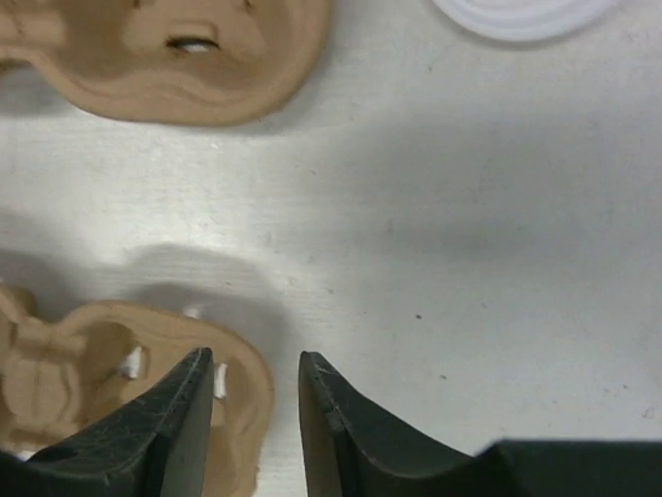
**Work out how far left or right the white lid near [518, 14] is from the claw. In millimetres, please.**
Close to 102 mm right.

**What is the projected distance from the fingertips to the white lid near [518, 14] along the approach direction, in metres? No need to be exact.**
Still 0.13 m.

